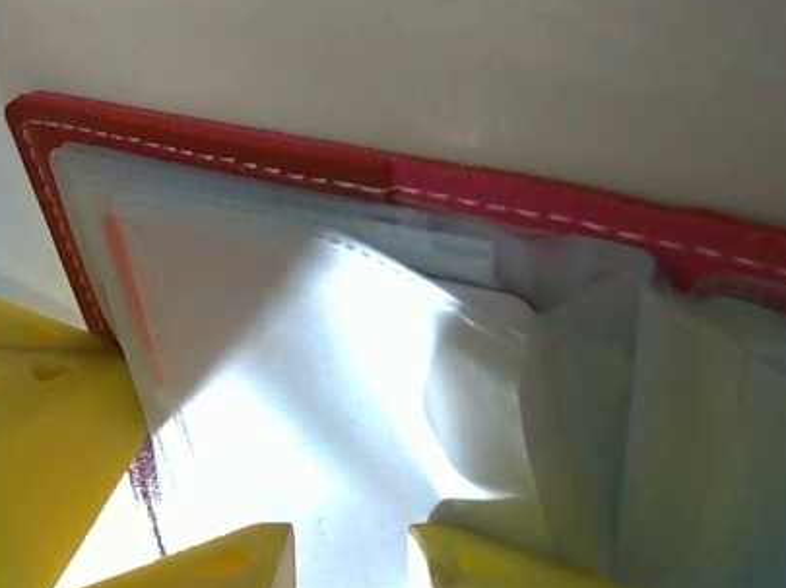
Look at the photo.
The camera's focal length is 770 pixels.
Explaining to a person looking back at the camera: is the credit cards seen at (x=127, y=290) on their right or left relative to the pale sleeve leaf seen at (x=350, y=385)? right
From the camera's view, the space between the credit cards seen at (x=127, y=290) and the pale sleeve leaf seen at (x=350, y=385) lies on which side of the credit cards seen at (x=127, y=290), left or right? right
